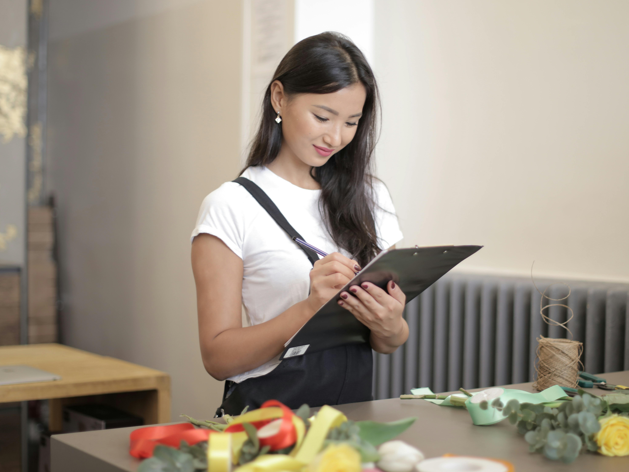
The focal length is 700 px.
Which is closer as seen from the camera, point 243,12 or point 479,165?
point 479,165

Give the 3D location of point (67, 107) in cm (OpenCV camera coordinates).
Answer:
(-159, -83, 454)

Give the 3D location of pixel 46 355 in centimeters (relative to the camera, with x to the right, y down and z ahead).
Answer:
(-94, 42, 247)

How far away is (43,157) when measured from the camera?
445cm

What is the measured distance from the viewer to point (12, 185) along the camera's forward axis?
320 cm

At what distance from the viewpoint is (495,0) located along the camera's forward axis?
8.24 ft

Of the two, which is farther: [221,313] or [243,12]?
[243,12]

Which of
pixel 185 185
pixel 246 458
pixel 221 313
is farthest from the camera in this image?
pixel 185 185

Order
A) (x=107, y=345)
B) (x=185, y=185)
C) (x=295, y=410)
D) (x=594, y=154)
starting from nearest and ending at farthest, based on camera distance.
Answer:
1. (x=295, y=410)
2. (x=594, y=154)
3. (x=185, y=185)
4. (x=107, y=345)

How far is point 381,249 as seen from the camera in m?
1.47

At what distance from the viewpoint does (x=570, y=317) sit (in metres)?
1.80

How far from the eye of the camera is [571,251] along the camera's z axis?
7.36 feet

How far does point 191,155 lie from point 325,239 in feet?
6.86

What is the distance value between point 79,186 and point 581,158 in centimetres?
316

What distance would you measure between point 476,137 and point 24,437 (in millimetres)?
1975

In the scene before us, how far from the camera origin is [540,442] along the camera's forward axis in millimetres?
789

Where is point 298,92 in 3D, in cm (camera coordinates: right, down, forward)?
(-3, -27, 133)

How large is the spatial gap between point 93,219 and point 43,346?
1660mm

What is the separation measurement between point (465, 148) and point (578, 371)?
1.36 meters

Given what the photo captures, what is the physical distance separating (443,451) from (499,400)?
15cm

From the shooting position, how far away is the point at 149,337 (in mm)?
3675

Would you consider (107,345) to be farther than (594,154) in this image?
Yes

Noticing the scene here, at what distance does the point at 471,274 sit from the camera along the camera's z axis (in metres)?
2.46
